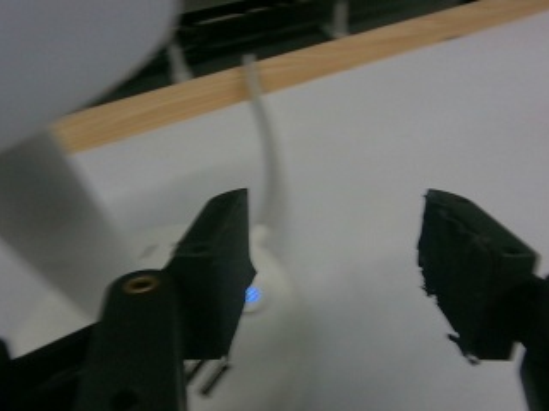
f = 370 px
Q1. Estimate, in the real 3D scene, the distance from point x=343, y=55 to point x=361, y=235. Report lengths in millimeters.
A1. 225 mm

Q2. Give me the range from the camera to point x=328, y=220. Report lengths in millimeters.
A2. 215 mm

Q3. Which one is deeper in the image, point x=343, y=55 or point x=110, y=307?
A3. point x=343, y=55

Q4. hey which is further back, point x=522, y=329 or point x=201, y=367
A4. point x=201, y=367

Q5. Camera distance of point x=361, y=235? Report lengths in millimeters.
A5. 205 mm

Q6. Given 100 mm, is point x=201, y=331 nearer the camera than that?
A6. yep

